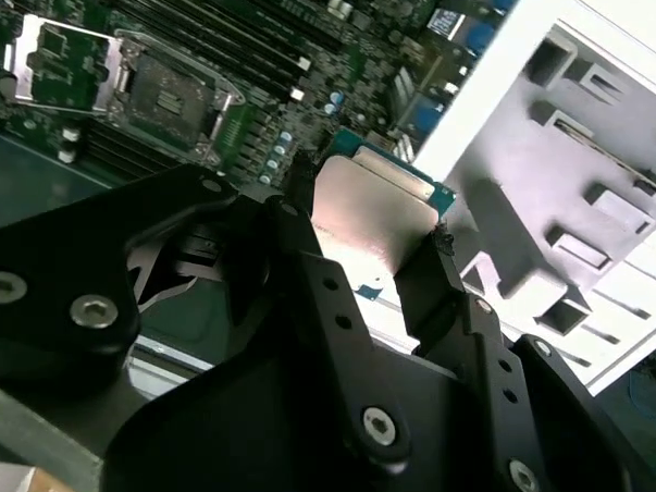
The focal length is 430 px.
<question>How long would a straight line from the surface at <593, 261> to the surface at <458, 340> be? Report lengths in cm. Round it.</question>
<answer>roughly 35 centimetres</answer>
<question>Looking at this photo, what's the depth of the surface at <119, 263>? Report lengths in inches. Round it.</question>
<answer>roughly 3 inches</answer>
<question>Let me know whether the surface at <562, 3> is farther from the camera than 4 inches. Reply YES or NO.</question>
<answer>YES</answer>
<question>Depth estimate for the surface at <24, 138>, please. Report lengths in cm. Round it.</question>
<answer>roughly 36 centimetres</answer>
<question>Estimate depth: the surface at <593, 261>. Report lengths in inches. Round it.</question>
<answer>roughly 15 inches</answer>
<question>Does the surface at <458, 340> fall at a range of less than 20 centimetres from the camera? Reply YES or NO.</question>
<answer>YES</answer>
